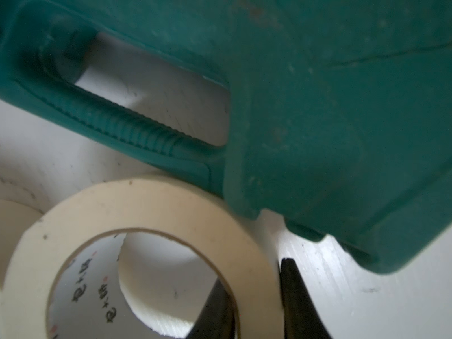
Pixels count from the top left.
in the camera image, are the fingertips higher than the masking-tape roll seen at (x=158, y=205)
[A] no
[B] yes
A
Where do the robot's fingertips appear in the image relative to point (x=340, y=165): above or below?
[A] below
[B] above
A
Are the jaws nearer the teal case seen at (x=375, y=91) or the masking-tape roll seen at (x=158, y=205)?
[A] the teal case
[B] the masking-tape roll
B
